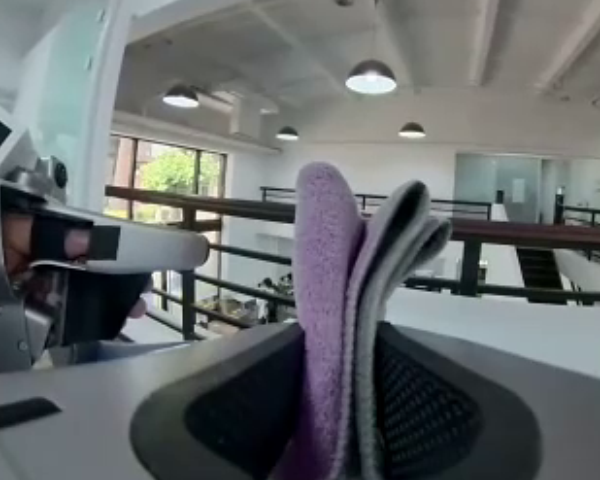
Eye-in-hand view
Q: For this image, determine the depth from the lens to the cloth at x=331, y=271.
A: Looks like 0.11 m.
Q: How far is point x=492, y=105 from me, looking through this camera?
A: 5.15 m or so.
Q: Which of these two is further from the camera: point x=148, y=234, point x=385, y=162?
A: That's point x=385, y=162.
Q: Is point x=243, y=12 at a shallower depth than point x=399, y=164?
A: Yes
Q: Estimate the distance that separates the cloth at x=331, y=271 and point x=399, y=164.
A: Estimated: 6.81 m.
